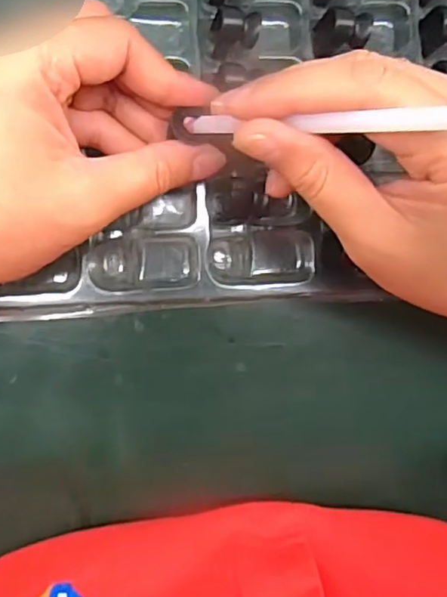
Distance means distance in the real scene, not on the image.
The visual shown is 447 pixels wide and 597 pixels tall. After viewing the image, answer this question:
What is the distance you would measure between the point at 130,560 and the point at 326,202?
154mm

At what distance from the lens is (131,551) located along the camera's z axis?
247mm

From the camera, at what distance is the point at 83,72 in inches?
7.35

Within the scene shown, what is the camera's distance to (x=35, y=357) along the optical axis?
0.887 feet

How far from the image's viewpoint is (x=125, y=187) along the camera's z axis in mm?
202

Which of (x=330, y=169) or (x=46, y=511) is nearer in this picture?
(x=330, y=169)

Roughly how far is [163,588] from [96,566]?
27 millimetres

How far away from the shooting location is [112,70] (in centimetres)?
19.3

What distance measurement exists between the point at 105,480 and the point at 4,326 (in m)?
0.081

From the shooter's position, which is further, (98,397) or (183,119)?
(98,397)

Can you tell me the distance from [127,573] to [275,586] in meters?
0.054

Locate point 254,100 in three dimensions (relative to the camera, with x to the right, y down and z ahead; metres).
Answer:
(0.010, -0.064, 0.191)

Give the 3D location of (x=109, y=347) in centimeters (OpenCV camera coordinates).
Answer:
(-5.2, 2.2, 27.5)

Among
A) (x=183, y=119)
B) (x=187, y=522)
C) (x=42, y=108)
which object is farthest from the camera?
(x=187, y=522)

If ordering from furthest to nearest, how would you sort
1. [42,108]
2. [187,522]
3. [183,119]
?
[187,522], [183,119], [42,108]

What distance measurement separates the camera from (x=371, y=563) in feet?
0.799

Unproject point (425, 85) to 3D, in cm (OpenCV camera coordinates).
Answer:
(6.3, -6.6, 18.4)

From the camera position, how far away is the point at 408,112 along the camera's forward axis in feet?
0.549

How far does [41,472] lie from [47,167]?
14.8 cm

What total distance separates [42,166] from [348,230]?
0.332 feet

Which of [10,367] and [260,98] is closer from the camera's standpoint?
[260,98]

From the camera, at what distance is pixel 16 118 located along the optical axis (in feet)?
0.584

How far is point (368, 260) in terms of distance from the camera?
0.673 ft
